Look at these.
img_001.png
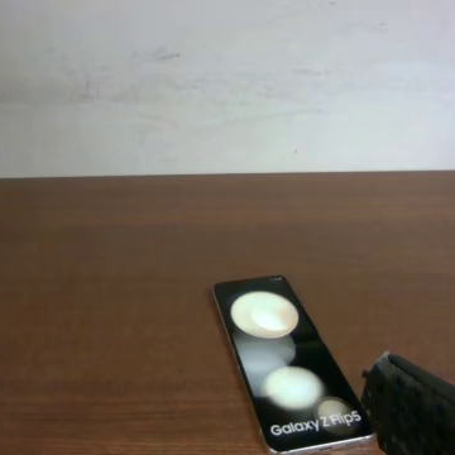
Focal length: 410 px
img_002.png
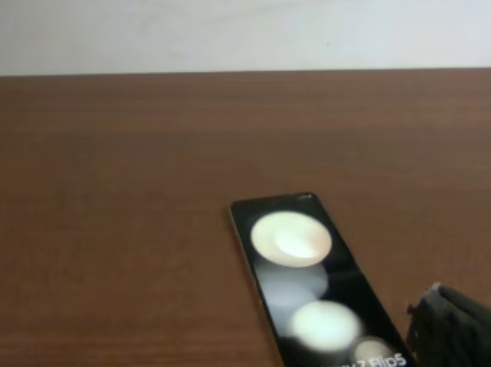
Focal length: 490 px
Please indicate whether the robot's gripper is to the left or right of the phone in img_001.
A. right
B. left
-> B
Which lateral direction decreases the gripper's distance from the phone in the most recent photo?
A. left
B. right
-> B
